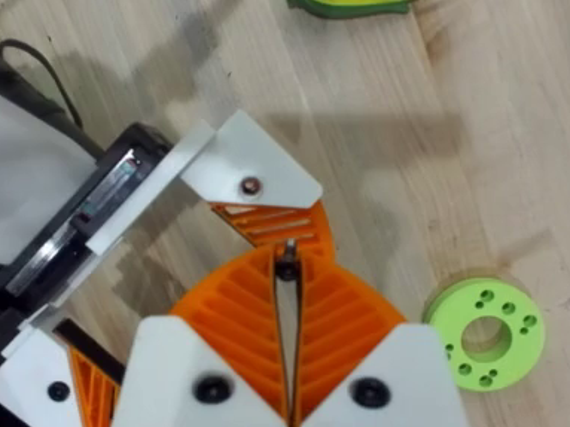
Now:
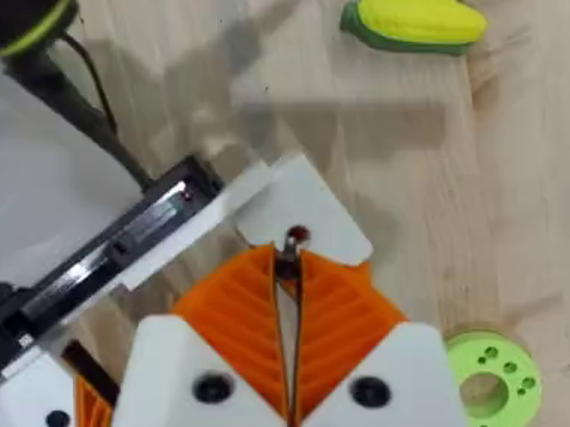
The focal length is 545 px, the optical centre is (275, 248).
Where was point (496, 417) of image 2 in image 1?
[503, 359]
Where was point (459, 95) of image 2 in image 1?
[413, 50]
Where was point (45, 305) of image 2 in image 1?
[26, 281]
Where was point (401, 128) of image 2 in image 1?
[363, 91]
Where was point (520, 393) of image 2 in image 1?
[522, 332]
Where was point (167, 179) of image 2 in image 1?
[116, 148]
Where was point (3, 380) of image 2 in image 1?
[4, 360]
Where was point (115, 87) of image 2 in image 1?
[89, 95]
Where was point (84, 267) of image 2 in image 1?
[55, 241]
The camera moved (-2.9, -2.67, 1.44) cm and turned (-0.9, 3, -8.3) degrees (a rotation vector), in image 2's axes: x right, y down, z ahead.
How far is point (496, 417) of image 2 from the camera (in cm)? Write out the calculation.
Match in image 1: (503, 359)
Lens distortion: small
Corrected for the turn = (503, 359) rotated by (0.9, -3, 8.3) degrees = (452, 377)
Parallax in x = 452 - 496 = -44 px
Pixels from centre = 452 - 275 = 177 px
Depth = (focal length * move right - pixels from centre * move ahead) / parallax = (545 * (-2.9) - 177 * 1.44) / (-44) = (-1580.5 - 254.88) / (-44) = -1835.38 / (-44) = 41.7 cm
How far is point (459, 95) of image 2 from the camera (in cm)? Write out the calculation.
Match in image 1: (413, 50)
Lens distortion: small
Corrected for the turn = (413, 50) rotated by (0.9, -3, 8.3) degrees = (411, 63)
Parallax in x = 411 - 459 = -48 px
Pixels from centre = 411 - 275 = 136 px
Depth = (focal length * move right - pixels from centre * move ahead) / parallax = (545 * (-2.9) - 136 * 1.44) / (-48) = (-1580.5 - 195.84) / (-48) = -1776.34 / (-48) = 37.0 cm
